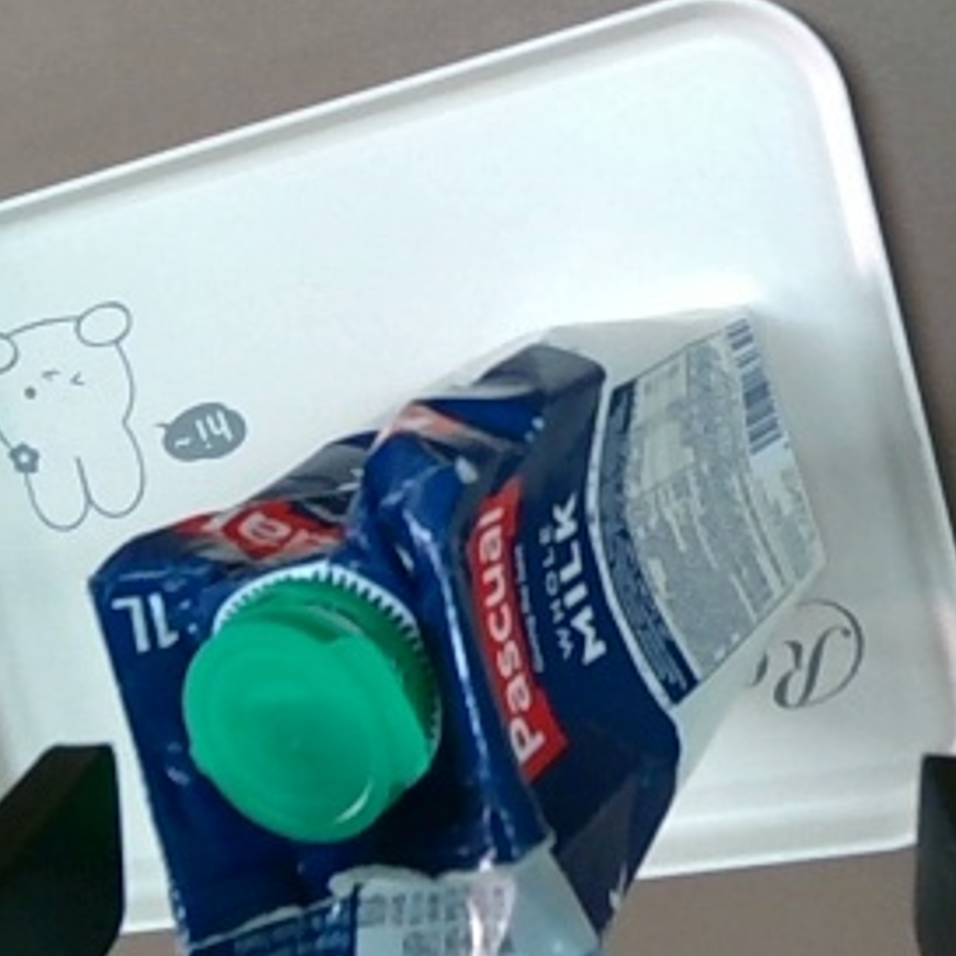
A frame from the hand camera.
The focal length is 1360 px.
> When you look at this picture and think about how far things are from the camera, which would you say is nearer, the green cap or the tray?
the green cap
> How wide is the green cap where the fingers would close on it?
around 3.0 centimetres
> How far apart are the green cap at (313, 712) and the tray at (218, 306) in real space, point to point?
around 24.3 centimetres
